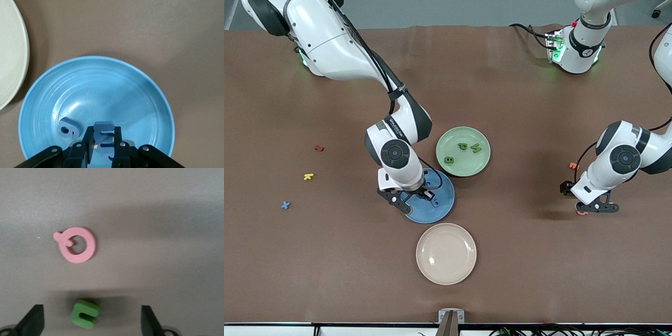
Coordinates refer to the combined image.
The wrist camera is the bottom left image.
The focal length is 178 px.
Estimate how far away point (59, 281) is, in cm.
17.4
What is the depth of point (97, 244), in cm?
16.4
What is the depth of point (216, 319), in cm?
16.9
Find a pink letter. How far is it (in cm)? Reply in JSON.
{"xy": [75, 245], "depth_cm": 16.6}
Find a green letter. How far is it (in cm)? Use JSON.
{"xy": [84, 313], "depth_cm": 17.1}
